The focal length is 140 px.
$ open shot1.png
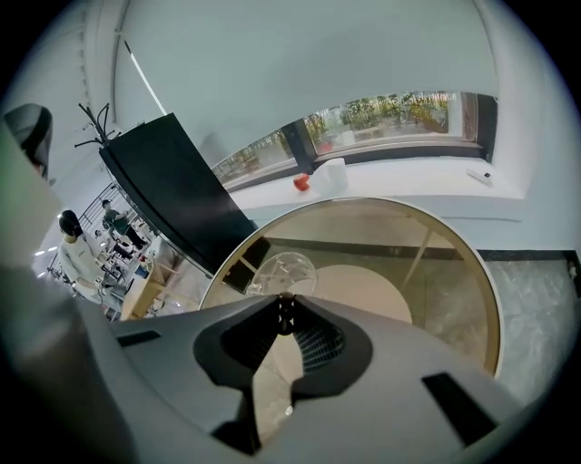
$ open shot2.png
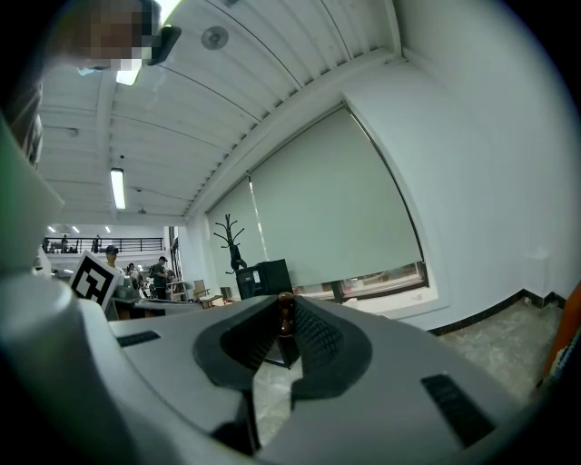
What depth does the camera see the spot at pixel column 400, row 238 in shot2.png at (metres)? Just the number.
1.036

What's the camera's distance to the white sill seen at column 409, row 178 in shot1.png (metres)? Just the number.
0.388

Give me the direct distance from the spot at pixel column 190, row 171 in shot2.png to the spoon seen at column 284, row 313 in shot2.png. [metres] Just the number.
2.992

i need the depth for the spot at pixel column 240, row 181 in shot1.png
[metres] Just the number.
1.200

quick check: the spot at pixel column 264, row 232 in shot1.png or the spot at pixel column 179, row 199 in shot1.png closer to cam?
spot at pixel column 264, row 232 in shot1.png

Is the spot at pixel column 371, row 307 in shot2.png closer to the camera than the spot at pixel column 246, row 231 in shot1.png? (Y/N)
N

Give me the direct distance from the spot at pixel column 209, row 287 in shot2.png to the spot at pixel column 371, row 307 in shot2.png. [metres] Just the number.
3.083

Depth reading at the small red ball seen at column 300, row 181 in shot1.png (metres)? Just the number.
0.601

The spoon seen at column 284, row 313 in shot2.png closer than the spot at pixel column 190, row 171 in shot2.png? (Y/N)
Y

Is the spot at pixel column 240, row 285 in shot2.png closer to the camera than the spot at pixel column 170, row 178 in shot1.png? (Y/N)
N

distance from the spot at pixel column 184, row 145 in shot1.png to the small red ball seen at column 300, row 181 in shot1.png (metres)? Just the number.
0.600

